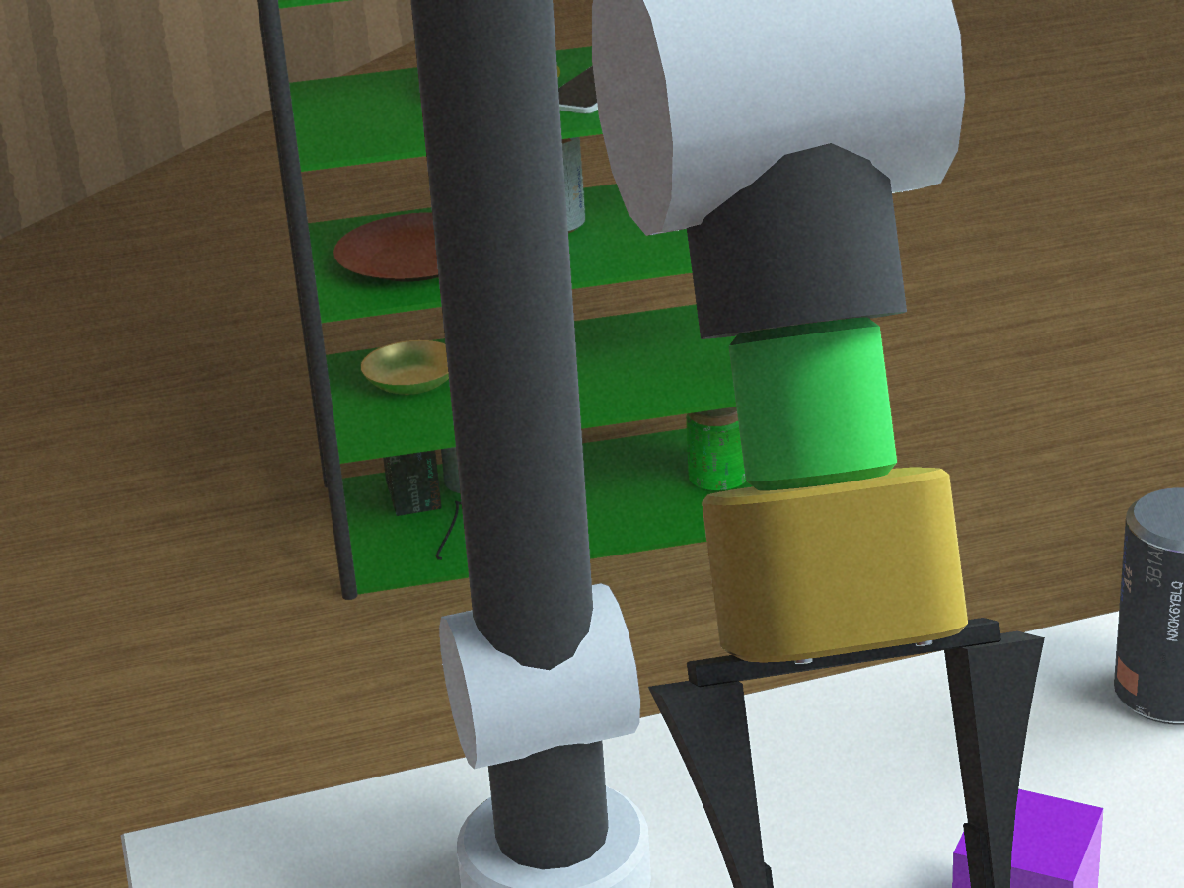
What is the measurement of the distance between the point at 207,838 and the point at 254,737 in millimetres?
1292

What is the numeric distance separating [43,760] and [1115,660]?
4.962ft

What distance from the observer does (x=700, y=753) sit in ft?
1.923

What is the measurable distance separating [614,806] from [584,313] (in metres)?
2.295

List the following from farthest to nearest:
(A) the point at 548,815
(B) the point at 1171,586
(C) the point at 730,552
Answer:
(B) the point at 1171,586
(A) the point at 548,815
(C) the point at 730,552

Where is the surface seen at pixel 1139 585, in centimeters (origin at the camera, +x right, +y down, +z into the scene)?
(30.3, 7.8, 118.6)

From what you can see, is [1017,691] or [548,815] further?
[548,815]

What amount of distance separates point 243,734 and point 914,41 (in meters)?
2.004

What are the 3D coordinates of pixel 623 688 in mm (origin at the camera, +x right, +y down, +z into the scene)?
(15, 118, 1037)

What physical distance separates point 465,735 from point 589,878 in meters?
0.099

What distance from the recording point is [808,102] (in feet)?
1.854

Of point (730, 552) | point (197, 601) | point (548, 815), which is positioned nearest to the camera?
point (730, 552)

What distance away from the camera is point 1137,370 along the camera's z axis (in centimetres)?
311.0

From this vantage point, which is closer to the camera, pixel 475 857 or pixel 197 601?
pixel 475 857

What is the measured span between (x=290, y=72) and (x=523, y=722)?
3.467 m

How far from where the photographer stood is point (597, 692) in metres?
1.034

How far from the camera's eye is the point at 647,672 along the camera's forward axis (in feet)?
8.273

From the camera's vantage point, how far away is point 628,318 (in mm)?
2907

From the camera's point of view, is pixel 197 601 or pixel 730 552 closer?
pixel 730 552

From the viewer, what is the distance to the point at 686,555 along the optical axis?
274.1 centimetres

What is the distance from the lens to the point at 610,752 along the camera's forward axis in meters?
1.227

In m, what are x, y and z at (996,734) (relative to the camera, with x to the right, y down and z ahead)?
(0.113, 0.081, 0.599)

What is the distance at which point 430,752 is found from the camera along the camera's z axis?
2411mm
